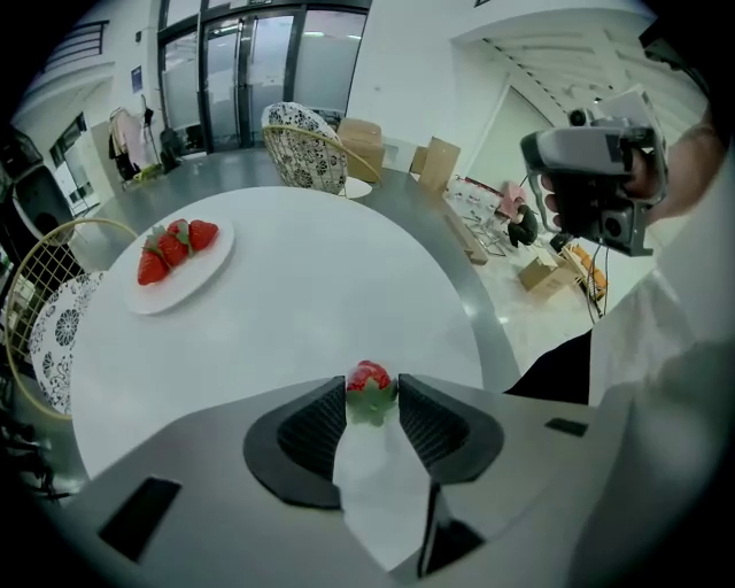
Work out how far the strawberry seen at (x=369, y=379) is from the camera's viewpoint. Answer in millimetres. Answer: About 112 mm from the camera.
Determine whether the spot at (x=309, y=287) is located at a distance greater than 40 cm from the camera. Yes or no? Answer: no
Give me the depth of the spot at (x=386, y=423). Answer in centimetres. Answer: Around 10.5 cm.
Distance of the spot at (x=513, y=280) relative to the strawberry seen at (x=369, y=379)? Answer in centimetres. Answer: That's roughly 268.4 cm.
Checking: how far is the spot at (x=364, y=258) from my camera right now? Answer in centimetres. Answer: It's about 19.5 cm away.
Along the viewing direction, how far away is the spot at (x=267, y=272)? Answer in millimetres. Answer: Close to 155 mm.
